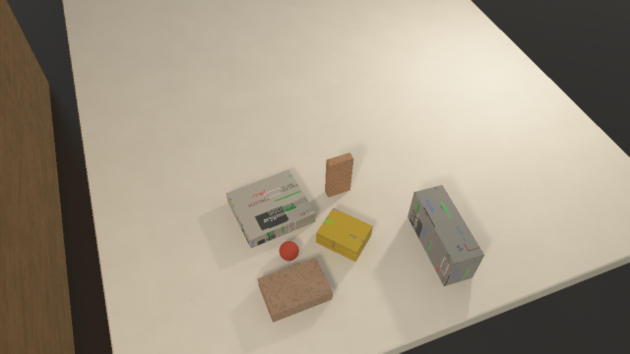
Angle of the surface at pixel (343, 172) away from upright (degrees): 0°
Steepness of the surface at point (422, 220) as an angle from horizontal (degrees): 90°
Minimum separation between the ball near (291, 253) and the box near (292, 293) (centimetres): 1.4 cm
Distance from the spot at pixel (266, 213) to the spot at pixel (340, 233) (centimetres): 10.8 cm
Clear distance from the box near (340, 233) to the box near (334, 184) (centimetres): 3.7 cm
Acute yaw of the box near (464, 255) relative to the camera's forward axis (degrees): 19°
